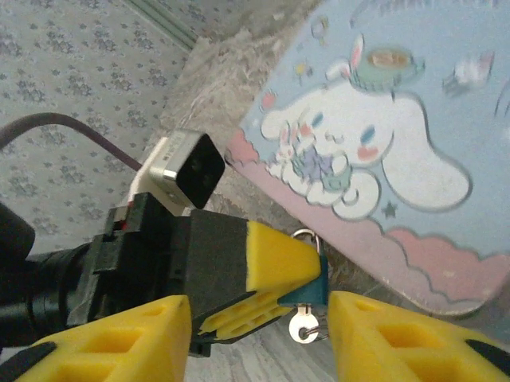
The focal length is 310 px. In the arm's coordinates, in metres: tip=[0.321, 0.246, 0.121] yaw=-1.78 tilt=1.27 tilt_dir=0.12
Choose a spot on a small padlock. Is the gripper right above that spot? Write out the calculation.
Small padlock: at (309, 288)
Going straight down, the gripper lands at: (324, 329)
Gap right in the picture ≈ -0.018 m
Gap up in the picture ≈ 0.026 m
Picture right, in the arm's axes = (cos(yaw), sin(yaw)) = (cos(-1.78), sin(-1.78)) = (-0.208, -0.978)
Picture up, in the arm's axes = (-sin(yaw), cos(yaw)) = (0.978, -0.208)
Move = gap right × picture right + gap up × picture up = -0.018 × (-0.208, -0.978) + 0.026 × (0.978, -0.208) = (0.029, 0.012) m
Goal = tip + move = (0.321, 0.246) + (0.029, 0.012) = (0.350, 0.258) m
Distance to move = √(0.029² + 0.012²) = 0.031 m
Lined up (within 0.02 m)? 0.031 ≥ 0.02, so no
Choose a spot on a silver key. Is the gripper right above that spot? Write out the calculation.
Silver key: at (304, 327)
Going straight down, the gripper lands at: (324, 329)
Gap right in the picture ≈ -0.029 m
Gap up in the picture ≈ 0.012 m
Picture right, in the arm's axes = (cos(yaw), sin(yaw)) = (cos(-1.78), sin(-1.78)) = (-0.208, -0.978)
Picture up, in the arm's axes = (-sin(yaw), cos(yaw)) = (0.978, -0.208)
Move = gap right × picture right + gap up × picture up = -0.029 × (-0.208, -0.978) + 0.012 × (0.978, -0.208) = (0.018, 0.026) m
Goal = tip + move = (0.321, 0.246) + (0.018, 0.026) = (0.339, 0.272) m
Distance to move = √(0.018² + 0.026²) = 0.032 m
Lined up (within 0.02 m)? 0.032 ≥ 0.02, so no
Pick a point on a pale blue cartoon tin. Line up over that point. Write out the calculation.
Pale blue cartoon tin: at (414, 159)
Going straight down, the gripper lands at: (324, 329)
Gap right in the picture ≈ 0.052 m
Gap up in the picture ≈ 0.046 m
Picture right, in the arm's axes = (cos(yaw), sin(yaw)) = (cos(-1.78), sin(-1.78)) = (-0.208, -0.978)
Picture up, in the arm's axes = (-sin(yaw), cos(yaw)) = (0.978, -0.208)
Move = gap right × picture right + gap up × picture up = 0.052 × (-0.208, -0.978) + 0.046 × (0.978, -0.208) = (0.034, -0.060) m
Goal = tip + move = (0.321, 0.246) + (0.034, -0.060) = (0.355, 0.186) m
Distance to move = √(0.034² + (-0.060)²) = 0.069 m
Lined up before the move (within 0.02 m)? 0.069 ≥ 0.02, so no
